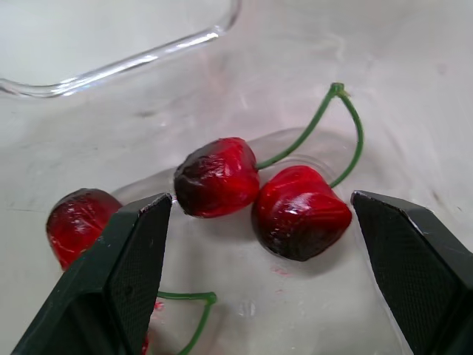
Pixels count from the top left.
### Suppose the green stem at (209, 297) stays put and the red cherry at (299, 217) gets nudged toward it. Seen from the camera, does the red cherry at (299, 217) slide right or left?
Left

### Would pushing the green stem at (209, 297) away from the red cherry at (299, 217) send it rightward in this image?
No

